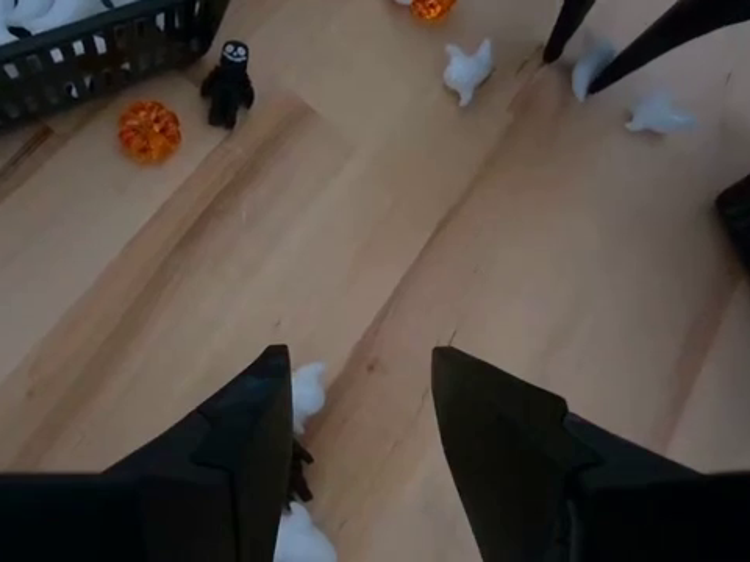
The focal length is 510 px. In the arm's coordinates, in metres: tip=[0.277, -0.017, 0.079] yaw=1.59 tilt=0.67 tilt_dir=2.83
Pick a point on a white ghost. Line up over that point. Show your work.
White ghost: pixel (310, 395)
Spot straight below the gripper: (302, 394)
Offset right in the image ~ 0.003 m
Offset up in the image ~ 0.000 m
Image right, in the arm's axes = (cos(yaw), sin(yaw)) = (cos(1.59), sin(1.59)) = (-0.019, 1.000)
Image up, in the arm's axes = (-sin(yaw), cos(yaw)) = (-1.000, -0.019)
Move = offset right * image right + offset up * image up = 0.003 * (-0.019, 1.000) + 0.000 * (-1.000, -0.019) = (0.000, 0.003) m
Target = tip + move = (0.277, -0.017) + (0.000, 0.003) = (0.277, -0.014) m
Distance to move = sqrt(0.000**2 + 0.003**2) = 0.003 m
Already lined up (within 0.02 m)? 0.003 < 0.02, so yes
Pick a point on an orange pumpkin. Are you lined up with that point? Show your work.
Orange pumpkin: pixel (149, 131)
Spot straight below the gripper: (302, 394)
Offset right in the image ~ -0.060 m
Offset up in the image ~ 0.097 m
Image right, in the arm's axes = (cos(yaw), sin(yaw)) = (cos(1.59), sin(1.59)) = (-0.019, 1.000)
Image up, in the arm's axes = (-sin(yaw), cos(yaw)) = (-1.000, -0.019)
Move = offset right * image right + offset up * image up = -0.060 * (-0.019, 1.000) + 0.097 * (-1.000, -0.019) = (-0.096, -0.062) m
Target = tip + move = (0.277, -0.017) + (-0.096, -0.062) = (0.181, -0.079) m
Distance to move = sqrt((-0.096)**2 + (-0.062)**2) = 0.114 m
Lined up (within 0.02 m)? 0.114 >= 0.02, so no
